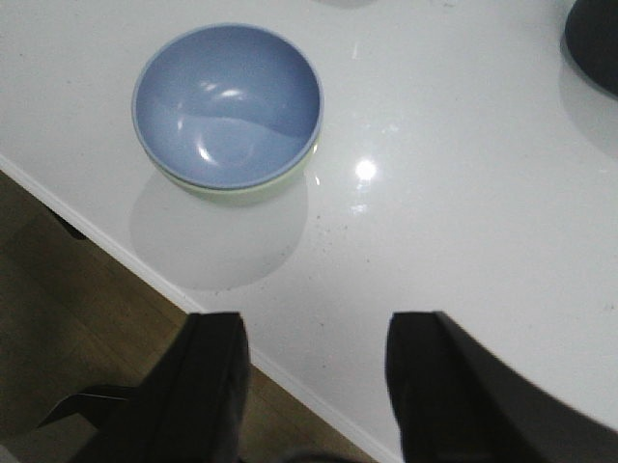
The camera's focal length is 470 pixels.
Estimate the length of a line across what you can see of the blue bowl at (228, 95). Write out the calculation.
True span ≈ 13.3 cm
Edge pixels: (132, 108), (322, 108)
Span in the image = 322 - 132 = 190 px
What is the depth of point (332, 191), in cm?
39.1
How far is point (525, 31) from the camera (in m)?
0.47
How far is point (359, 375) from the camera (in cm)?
32.8
